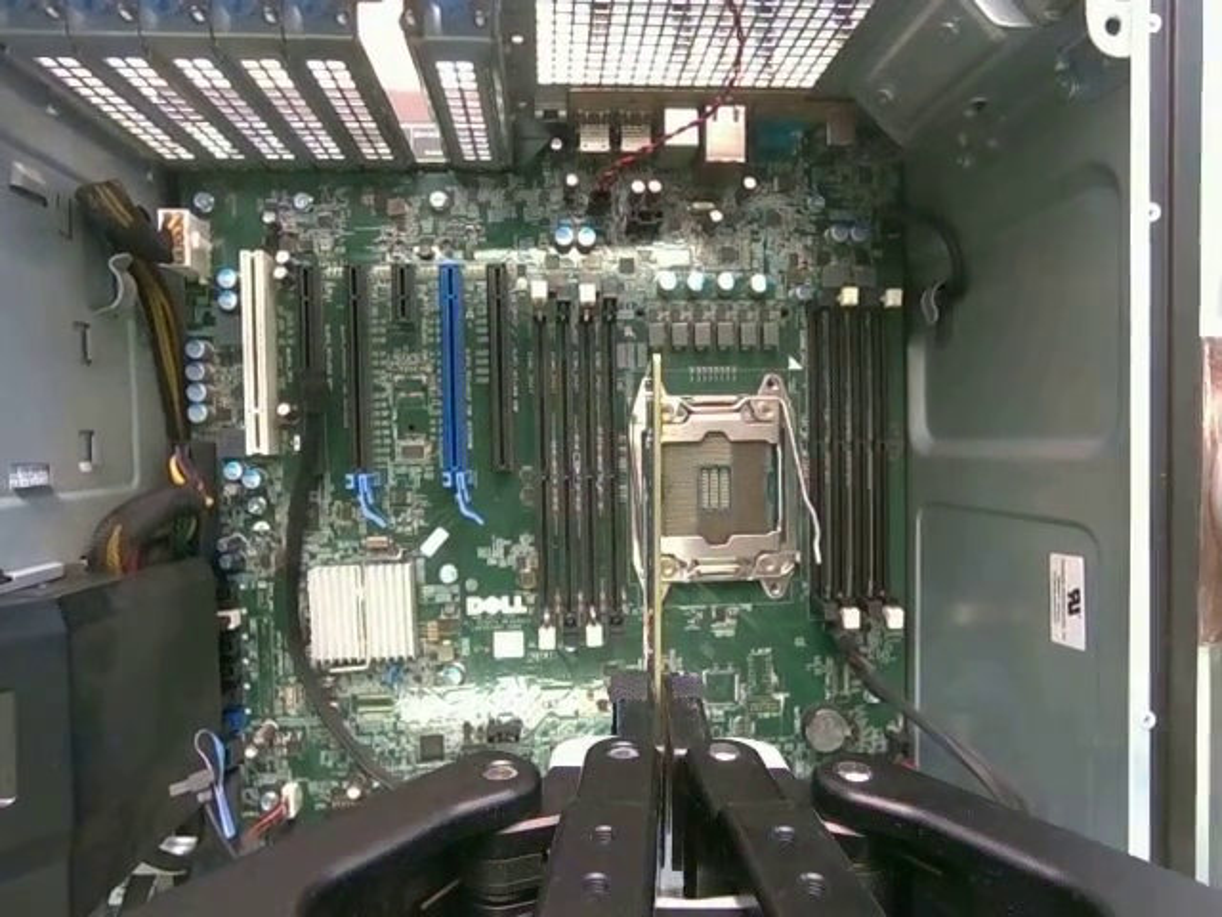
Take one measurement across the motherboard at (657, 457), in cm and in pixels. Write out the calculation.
Physical span ≈ 30.3 cm
Edges: (221, 494), (902, 437)
Apparent span = √((902 − 221)² + (494 − 437)²) = 683 px
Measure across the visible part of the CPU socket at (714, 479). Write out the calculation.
Physical span ≈ 8.4 cm
Edges: (713, 395), (717, 580)
Apparent span = √((717 − 713)² + (580 − 395)²) = 185 px
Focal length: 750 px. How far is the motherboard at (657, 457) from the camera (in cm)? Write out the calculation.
Distance = focal length × physical span ÷ apparent span = 750 × 30.3 ÷ 683 = 33.3 cm
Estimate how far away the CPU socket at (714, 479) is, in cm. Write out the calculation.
Distance = focal length × physical span ÷ apparent span = 750 × 8.4 ÷ 185 = 34.1 cm
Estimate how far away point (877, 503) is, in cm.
34.6
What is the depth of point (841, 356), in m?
0.34
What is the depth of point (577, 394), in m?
0.34
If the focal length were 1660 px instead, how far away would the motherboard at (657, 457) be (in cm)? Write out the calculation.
Distance = focal length × physical span ÷ apparent span = 1660 × 30.3 ÷ 683 = 73.6 cm
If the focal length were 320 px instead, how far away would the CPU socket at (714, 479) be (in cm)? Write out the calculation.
Distance = focal length × physical span ÷ apparent span = 320 × 8.4 ÷ 185 = 14.5 cm
